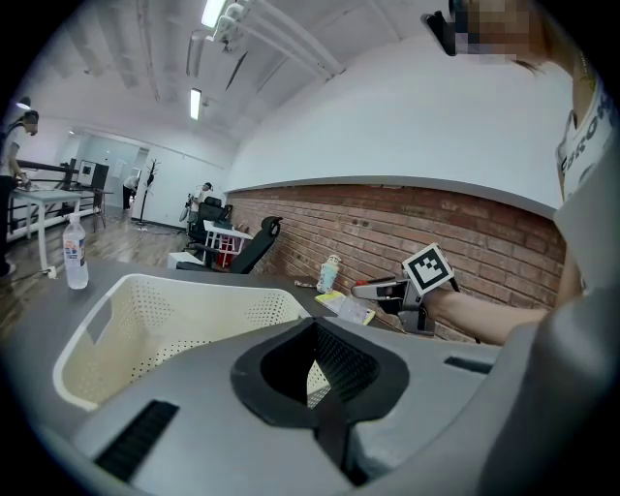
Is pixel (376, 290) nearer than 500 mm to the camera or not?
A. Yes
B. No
A
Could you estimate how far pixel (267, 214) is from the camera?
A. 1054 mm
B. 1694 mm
B
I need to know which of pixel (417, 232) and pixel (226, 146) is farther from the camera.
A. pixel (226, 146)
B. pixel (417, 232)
A
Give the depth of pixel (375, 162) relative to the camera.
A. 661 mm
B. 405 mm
A
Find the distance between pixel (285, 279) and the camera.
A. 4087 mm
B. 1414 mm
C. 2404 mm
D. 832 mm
D
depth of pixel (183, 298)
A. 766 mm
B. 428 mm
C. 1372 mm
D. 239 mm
D
